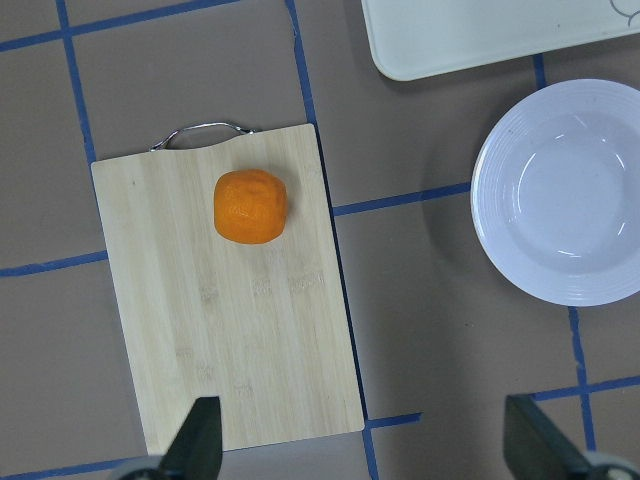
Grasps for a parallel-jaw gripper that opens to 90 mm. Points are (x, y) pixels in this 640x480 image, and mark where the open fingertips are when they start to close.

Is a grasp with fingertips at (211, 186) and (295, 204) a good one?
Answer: Yes

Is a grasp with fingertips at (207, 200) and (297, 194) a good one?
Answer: Yes

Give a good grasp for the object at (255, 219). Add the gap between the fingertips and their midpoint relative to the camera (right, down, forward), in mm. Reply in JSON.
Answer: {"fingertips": [[208, 204], [298, 208]], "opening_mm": 86, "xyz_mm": [-66, -34, 445]}

